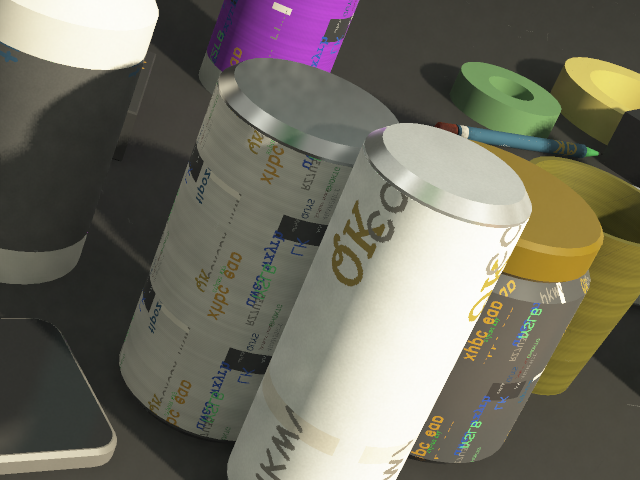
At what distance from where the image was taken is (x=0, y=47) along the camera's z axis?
44.4 cm

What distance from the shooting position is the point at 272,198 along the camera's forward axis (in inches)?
15.83

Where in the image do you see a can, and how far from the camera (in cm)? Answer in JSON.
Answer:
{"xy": [383, 308], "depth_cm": 37.2}

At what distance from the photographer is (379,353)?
14.90 inches

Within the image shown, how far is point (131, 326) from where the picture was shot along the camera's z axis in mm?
458

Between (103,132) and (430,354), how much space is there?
162 mm

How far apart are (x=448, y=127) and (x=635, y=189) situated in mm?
218

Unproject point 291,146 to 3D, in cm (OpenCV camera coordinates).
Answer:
(-0.9, -2.8, 39.4)

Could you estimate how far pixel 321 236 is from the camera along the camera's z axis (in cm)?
41.0

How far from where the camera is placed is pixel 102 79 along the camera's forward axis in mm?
456

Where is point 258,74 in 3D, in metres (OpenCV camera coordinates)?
(-0.020, -0.054, 0.422)

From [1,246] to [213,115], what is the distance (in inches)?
4.54

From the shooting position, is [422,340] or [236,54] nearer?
[422,340]

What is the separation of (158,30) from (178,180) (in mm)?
180

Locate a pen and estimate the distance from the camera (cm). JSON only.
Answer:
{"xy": [519, 141], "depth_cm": 80.1}

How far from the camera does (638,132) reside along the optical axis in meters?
0.822

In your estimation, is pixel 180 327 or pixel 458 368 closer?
pixel 180 327

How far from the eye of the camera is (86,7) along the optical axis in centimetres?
44.0

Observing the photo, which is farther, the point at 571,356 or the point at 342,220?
the point at 571,356
